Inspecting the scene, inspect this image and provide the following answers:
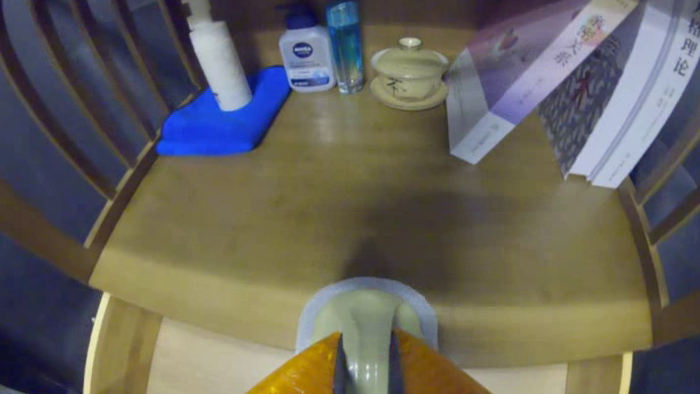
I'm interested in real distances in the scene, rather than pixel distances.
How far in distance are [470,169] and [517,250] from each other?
0.322ft

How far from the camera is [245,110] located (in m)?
0.349

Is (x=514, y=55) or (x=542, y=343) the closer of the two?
(x=542, y=343)

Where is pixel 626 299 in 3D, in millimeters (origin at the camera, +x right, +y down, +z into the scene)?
(224, 94, 170)

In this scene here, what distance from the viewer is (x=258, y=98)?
0.362 metres

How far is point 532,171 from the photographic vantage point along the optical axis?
0.268 m

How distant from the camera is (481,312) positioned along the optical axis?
194 millimetres

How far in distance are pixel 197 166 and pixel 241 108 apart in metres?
0.098

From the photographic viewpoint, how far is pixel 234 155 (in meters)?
0.324

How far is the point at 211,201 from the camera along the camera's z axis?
11.29 inches

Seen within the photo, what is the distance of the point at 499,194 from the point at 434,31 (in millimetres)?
224

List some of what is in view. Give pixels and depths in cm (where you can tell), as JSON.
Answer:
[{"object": "white pump bottle", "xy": [218, 50], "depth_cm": 29.5}, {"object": "wooden countertop", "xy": [362, 204], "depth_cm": 26.6}, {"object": "drawer", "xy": [120, 352]}, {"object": "blue bottle", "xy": [345, 44], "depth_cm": 31.1}, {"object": "saucer", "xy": [411, 104], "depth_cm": 32.6}, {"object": "blue cloth", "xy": [223, 120], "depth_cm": 33.5}]

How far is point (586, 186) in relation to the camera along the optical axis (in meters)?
0.247

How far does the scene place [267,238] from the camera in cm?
25.4

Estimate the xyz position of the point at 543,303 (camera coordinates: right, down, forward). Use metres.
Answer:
(0.140, 0.088, 0.188)

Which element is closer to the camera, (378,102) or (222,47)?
(222,47)

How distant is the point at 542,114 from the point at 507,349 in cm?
29.2
